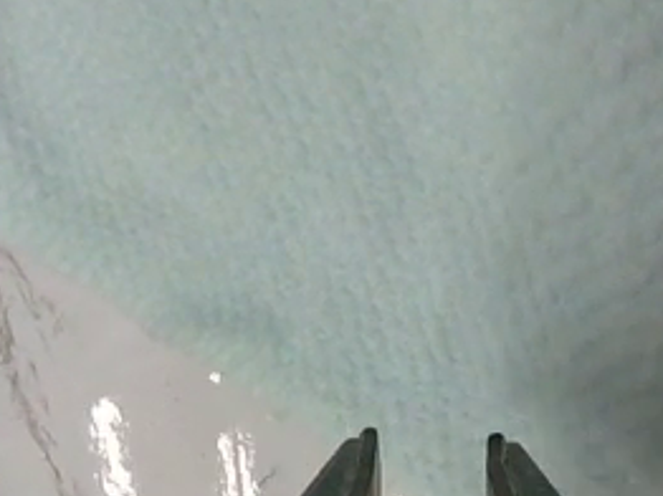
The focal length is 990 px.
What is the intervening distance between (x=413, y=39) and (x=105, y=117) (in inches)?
3.45

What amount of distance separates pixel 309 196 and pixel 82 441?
14.6 centimetres

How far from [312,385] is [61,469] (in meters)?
0.139

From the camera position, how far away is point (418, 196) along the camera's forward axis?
174 mm

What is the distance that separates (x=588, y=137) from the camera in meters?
0.145

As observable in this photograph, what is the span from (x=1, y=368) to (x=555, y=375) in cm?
21.1

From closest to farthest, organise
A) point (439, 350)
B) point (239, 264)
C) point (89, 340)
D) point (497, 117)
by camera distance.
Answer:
point (497, 117), point (439, 350), point (239, 264), point (89, 340)

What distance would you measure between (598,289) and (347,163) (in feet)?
0.177

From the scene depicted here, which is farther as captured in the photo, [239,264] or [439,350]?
[239,264]

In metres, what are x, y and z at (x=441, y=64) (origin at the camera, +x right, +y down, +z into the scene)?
(0.018, -0.029, 0.161)

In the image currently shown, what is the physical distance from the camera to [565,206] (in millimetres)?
152

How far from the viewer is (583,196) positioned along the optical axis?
149mm

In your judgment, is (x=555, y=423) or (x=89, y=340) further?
(x=89, y=340)

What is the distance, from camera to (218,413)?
9.75 inches

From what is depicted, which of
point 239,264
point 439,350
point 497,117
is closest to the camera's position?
point 497,117

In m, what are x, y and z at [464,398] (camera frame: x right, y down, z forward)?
(0.025, 0.028, 0.183)

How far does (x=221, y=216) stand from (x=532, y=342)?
0.076 m

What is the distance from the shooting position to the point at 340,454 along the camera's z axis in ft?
0.445

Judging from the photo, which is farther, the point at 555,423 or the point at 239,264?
the point at 239,264

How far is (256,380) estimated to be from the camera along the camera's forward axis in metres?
0.222

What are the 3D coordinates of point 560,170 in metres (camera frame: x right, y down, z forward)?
(0.035, -0.012, 0.150)

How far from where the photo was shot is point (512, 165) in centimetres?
15.7

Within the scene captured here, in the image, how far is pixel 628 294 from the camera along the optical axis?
0.149 metres
